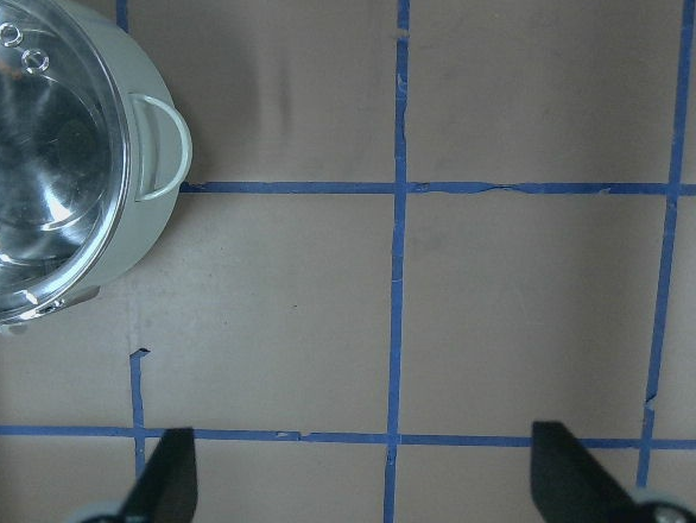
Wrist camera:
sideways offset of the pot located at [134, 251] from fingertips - 0.16 metres to the left
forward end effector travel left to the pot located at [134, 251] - 0.28 metres
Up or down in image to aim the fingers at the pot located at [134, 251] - up
